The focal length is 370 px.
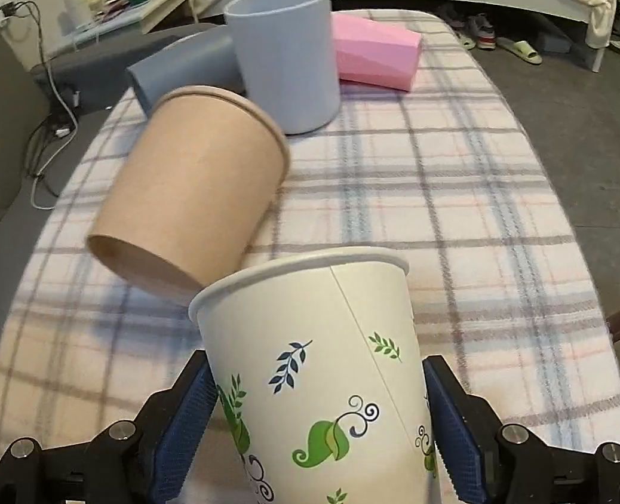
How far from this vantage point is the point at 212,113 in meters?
0.162

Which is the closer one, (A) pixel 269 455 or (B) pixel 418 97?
(A) pixel 269 455

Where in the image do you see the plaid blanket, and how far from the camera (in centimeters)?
[439, 196], 21.5 centimeters

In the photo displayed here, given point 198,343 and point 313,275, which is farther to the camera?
point 198,343

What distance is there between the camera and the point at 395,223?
20.7 centimetres

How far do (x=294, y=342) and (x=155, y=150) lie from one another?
0.394ft

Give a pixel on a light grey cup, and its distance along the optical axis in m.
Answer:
(284, 55), 0.211 m

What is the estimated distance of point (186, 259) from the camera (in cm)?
14.3

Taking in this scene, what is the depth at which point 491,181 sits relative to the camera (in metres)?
0.217

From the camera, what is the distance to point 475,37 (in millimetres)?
1320

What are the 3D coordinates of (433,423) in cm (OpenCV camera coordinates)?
(3.5, 4.8, 9.2)

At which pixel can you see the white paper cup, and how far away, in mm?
[319,399], 79 mm

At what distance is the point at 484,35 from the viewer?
1.290 m

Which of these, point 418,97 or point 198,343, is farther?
point 418,97

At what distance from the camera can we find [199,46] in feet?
0.870

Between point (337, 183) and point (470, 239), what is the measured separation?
9.0 centimetres

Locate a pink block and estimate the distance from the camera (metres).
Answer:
[376,55], 0.261 metres

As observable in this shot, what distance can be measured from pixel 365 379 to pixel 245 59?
21.7 centimetres

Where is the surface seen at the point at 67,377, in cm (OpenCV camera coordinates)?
(-14.4, 7.3, 17.4)

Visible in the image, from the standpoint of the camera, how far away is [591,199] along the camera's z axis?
0.813 m

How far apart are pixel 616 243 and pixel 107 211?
106.2cm

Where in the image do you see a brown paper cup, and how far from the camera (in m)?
(191, 202), 0.149 m
